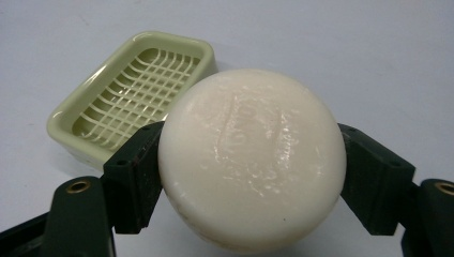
In the depth comparison of the round white soap bar and the pale green slotted soap dish, the closer one is the round white soap bar.
Edge to edge, the round white soap bar spans 2.3 inches.
